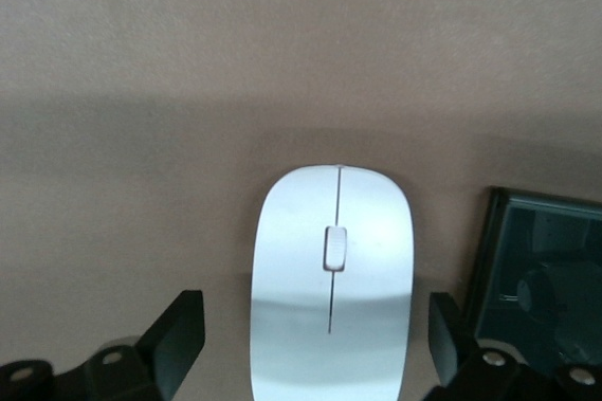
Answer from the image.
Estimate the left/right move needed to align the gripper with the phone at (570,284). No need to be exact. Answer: Looks like 4 inches to the right.
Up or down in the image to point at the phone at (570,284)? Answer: Shift up, then it points at the phone at (570,284).
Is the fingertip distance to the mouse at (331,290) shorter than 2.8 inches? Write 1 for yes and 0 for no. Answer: 1
